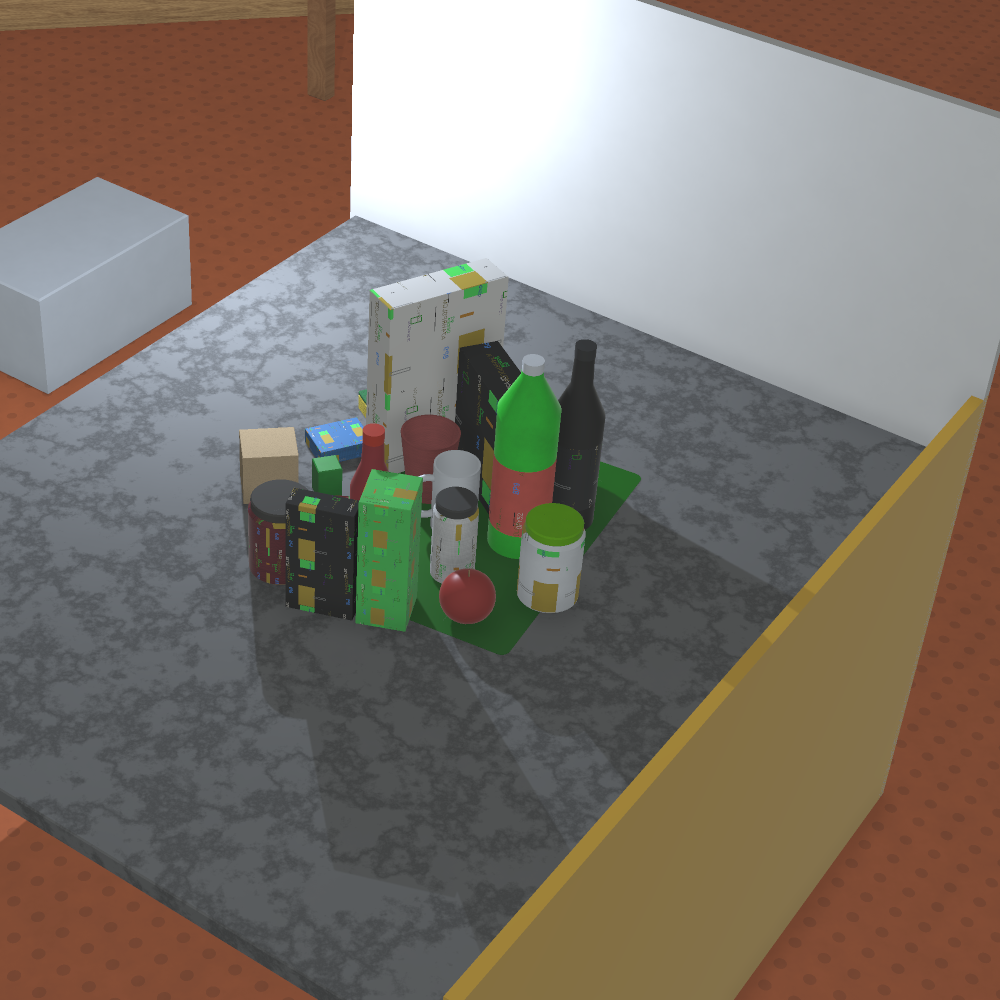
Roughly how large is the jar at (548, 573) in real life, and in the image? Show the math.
Physical size ≈ 15.2 cm
Edge pixels: (545, 612), (556, 503)
Size in pixels = √((556 − 545)² + (612 − 503)²) = 110 px
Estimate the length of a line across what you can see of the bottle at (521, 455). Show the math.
Physical size ≈ 8.5 cm
Edge pixels: (494, 453), (556, 459)
Size in pixels = √((556 − 494)² + (459 − 453)²) = 62 px
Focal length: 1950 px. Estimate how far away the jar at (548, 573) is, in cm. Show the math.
Distance = focal length × physical size ÷ size in pixels = 1950 × 15.2 ÷ 110 = 269.5 cm
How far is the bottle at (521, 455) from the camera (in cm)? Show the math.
Distance = focal length × physical size ÷ size in pixels = 1950 × 8.5 ÷ 62 = 267.3 cm
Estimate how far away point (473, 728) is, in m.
2.506
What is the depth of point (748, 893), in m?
2.923
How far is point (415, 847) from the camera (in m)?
2.340
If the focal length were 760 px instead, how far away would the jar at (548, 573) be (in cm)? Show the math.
Distance = focal length × physical size ÷ size in pixels = 760 × 15.2 ÷ 110 = 105.0 cm
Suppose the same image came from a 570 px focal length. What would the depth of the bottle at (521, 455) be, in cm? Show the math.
Distance = focal length × physical size ÷ size in pixels = 570 × 8.5 ÷ 62 = 78.1 cm
